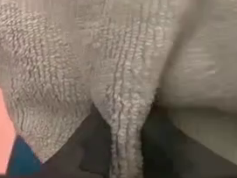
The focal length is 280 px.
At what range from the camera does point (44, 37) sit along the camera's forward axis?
101mm

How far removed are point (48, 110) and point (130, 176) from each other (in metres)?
0.041

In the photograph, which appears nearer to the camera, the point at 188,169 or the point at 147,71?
the point at 188,169

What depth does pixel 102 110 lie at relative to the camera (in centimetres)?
8.8

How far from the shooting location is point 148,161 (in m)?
0.079

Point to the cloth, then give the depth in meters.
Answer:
[126, 135], 0.084 meters

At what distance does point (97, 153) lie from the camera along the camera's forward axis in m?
0.068

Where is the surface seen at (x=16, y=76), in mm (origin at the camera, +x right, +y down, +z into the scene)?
(-39, -5, 105)

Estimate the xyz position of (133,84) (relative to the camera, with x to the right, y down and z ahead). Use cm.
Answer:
(0.4, -0.1, 8.6)

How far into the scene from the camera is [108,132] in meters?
0.080

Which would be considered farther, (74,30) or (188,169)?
(74,30)

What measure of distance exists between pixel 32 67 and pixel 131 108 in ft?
0.137

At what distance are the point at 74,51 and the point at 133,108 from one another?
0.031m

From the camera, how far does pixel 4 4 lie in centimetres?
10.2

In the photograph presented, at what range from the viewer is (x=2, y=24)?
0.101 m

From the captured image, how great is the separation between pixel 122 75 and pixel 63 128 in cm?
3.7

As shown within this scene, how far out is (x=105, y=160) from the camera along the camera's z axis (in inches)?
2.55
